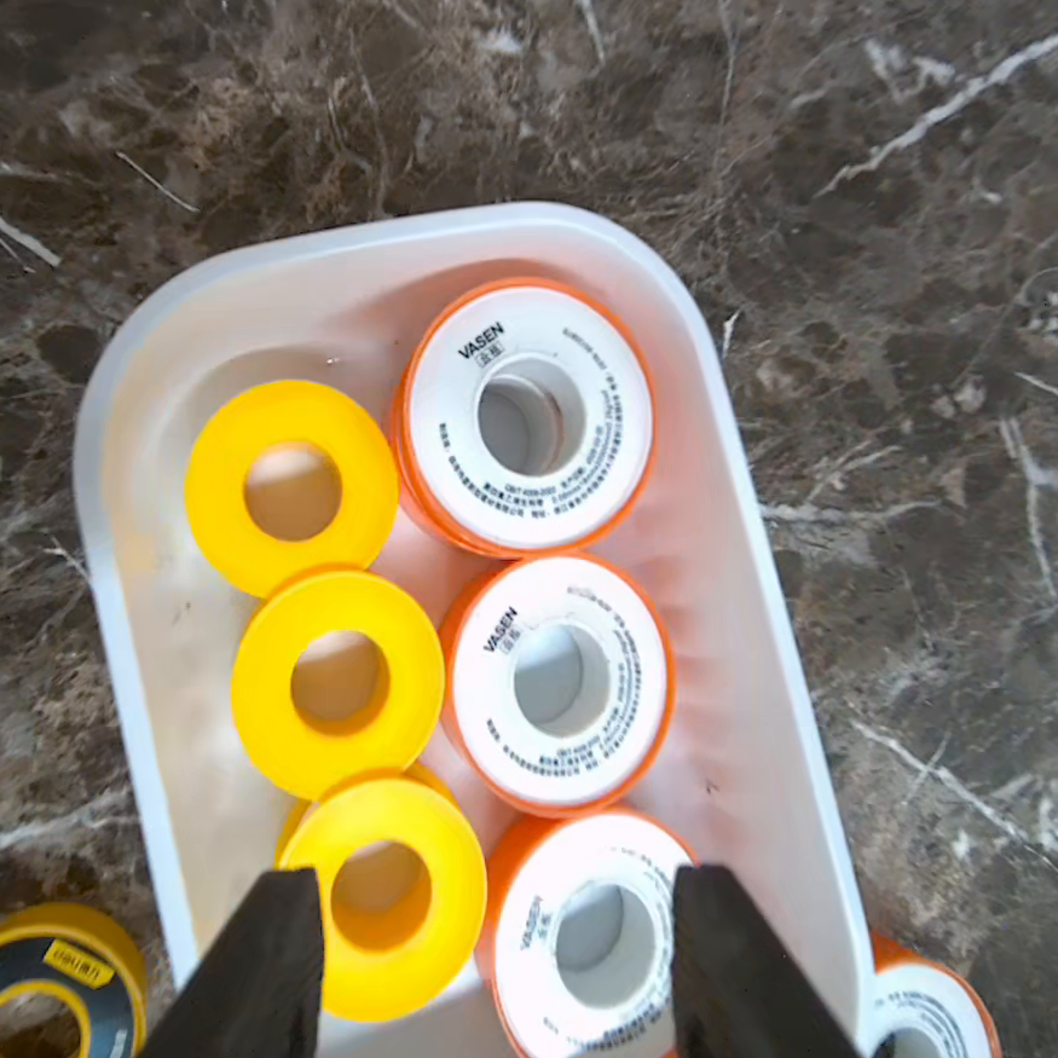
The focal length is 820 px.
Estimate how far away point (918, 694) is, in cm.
30.5
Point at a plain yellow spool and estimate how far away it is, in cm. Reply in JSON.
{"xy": [287, 412], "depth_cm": 22.9}
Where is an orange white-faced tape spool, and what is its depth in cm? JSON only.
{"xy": [520, 418], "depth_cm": 23.5}
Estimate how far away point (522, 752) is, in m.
0.236
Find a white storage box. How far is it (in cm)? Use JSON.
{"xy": [319, 307], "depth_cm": 22.5}
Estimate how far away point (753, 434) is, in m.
0.300
